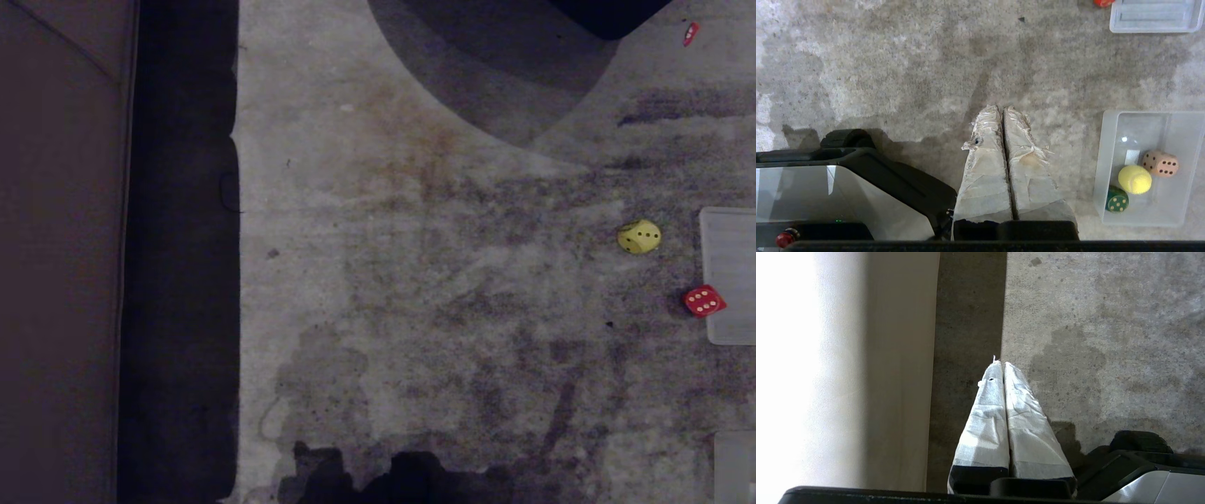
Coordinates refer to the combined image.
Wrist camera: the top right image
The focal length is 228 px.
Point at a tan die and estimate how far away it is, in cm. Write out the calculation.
Pixel: (1160, 163)
Opposite edges: (1156, 175), (1163, 152)
Size in the image = sqrt((1163 - 1156)^2 + (175 - 152)^2) = 24 px
True size ≈ 5.5 cm
Distance from the camera = focal length * true size / size in the image = 228 * 5.5 / 24 = 52.2 cm
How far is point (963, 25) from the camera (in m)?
0.505
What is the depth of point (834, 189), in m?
0.338
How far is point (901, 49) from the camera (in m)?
0.526
